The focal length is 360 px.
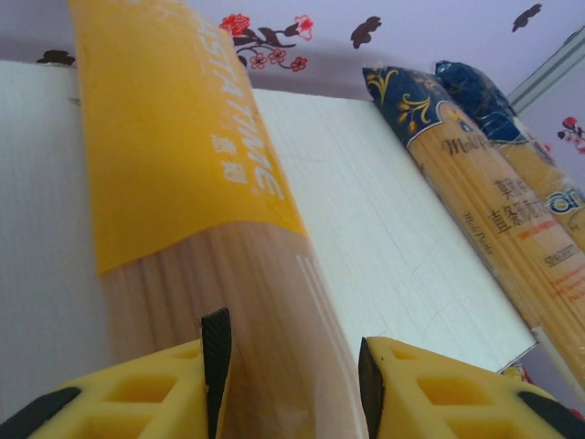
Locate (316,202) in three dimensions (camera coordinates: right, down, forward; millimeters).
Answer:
(13, -9, 188)

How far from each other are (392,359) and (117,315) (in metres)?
0.085

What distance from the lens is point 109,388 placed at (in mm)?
64

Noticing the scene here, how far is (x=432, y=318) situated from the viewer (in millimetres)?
179

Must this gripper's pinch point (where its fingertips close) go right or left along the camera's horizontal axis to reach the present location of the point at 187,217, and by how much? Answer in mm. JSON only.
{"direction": "left", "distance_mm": 35}

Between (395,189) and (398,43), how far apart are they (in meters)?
0.321

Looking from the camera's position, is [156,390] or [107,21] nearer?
[156,390]

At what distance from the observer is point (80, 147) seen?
143 mm

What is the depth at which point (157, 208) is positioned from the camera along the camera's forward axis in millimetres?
119

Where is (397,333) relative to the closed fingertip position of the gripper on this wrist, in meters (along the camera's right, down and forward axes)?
(0.047, 0.022, 0.069)

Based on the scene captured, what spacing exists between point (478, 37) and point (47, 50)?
529mm

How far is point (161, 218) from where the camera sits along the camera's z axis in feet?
0.387

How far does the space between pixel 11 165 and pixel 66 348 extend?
0.232ft

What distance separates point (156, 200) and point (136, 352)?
0.048 meters

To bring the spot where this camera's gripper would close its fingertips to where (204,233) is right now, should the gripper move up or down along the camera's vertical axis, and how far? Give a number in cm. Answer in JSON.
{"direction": "up", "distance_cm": 2.5}

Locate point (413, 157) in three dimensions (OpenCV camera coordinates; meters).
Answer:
(0.086, -0.043, 0.254)

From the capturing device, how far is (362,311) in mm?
162

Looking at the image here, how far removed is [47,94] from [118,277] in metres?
0.093

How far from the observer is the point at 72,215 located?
12.7 cm

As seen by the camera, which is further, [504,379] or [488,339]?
[488,339]

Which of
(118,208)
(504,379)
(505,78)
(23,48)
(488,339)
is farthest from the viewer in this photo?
(505,78)

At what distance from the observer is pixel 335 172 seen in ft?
0.687

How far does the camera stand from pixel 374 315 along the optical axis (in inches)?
6.44

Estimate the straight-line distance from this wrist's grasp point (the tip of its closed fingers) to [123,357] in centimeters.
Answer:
5.5

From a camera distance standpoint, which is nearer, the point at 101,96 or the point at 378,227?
the point at 101,96

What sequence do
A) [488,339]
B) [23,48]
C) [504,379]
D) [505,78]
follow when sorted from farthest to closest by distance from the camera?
[505,78] > [23,48] > [488,339] > [504,379]

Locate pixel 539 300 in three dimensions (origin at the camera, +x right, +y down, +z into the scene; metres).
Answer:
(0.141, 0.046, 0.202)
